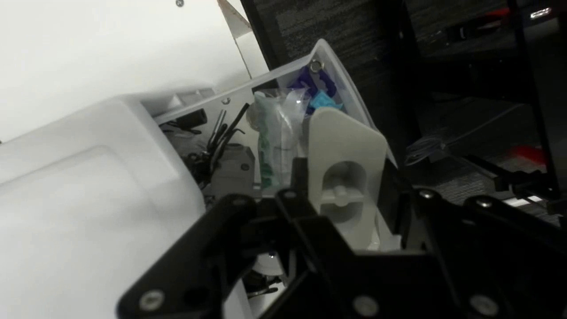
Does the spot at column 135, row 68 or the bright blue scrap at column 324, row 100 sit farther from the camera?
spot at column 135, row 68

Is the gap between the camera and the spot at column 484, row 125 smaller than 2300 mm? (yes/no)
yes

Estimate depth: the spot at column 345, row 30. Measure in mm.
1029

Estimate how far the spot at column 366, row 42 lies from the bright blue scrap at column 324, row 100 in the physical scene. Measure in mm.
936

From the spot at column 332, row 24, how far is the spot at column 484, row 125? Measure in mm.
575

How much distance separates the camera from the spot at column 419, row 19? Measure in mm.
966

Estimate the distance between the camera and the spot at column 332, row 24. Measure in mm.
1026

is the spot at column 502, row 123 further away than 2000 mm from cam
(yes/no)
no

